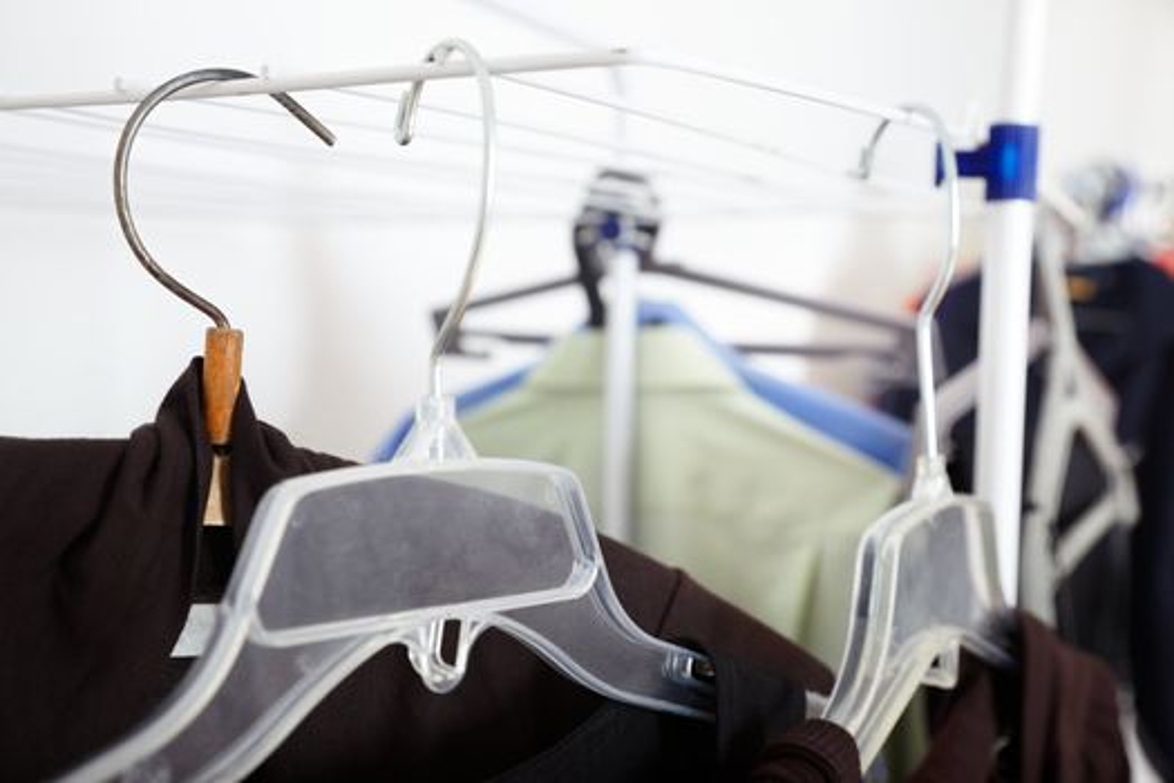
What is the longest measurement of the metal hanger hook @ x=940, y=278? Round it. Somewhere around 11 centimetres.
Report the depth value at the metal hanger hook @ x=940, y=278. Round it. I'd estimate 54 centimetres.
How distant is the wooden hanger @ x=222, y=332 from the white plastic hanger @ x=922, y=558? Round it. About 22 centimetres apart.
